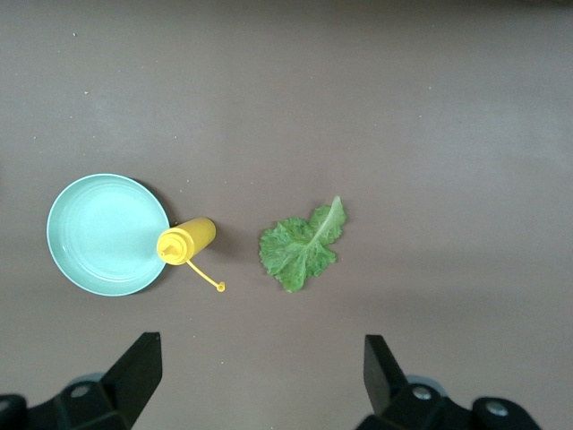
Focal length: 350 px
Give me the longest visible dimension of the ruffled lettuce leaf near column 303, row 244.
Approximately 14 centimetres.
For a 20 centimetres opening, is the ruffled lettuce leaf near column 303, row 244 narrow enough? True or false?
True.
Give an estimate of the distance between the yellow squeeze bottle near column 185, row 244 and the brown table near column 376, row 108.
Approximately 36 centimetres.
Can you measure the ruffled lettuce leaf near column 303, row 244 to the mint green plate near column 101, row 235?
Approximately 33 centimetres.
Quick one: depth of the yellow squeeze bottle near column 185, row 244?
Approximately 42 centimetres.
